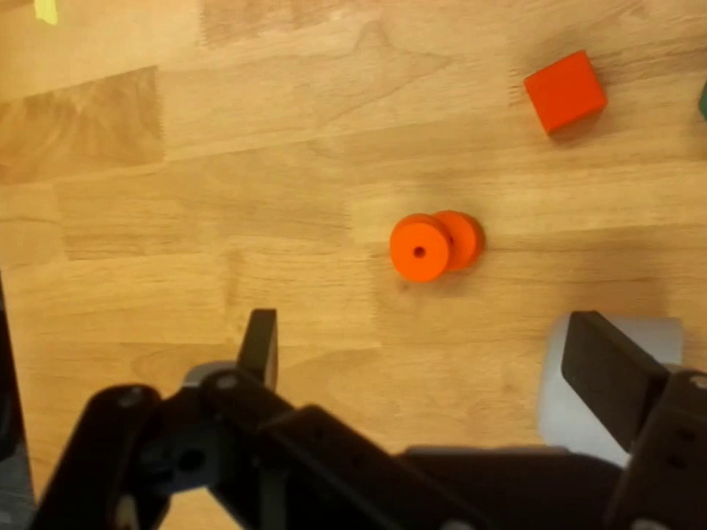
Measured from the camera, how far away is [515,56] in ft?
1.10

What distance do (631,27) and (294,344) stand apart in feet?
0.97

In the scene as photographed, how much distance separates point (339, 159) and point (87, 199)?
0.24 meters

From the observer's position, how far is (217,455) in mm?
113

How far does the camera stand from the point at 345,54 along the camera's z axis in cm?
37.1

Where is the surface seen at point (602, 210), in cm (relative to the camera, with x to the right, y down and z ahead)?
(14.6, -3.2, 32.8)

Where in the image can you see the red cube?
(565, 92)

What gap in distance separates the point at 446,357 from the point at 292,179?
0.551 feet

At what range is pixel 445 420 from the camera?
1.237 feet

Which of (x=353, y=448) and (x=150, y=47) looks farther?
(x=150, y=47)

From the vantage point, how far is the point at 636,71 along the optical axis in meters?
0.31

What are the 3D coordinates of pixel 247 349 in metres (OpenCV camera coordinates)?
(-0.026, 0.021, 0.130)

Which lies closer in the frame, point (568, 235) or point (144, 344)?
point (568, 235)

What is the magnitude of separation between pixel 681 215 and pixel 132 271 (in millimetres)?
404

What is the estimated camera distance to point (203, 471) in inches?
4.44

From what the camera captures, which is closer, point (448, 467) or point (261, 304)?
point (448, 467)

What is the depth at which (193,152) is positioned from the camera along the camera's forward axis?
1.387 feet

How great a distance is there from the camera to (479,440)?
371 millimetres
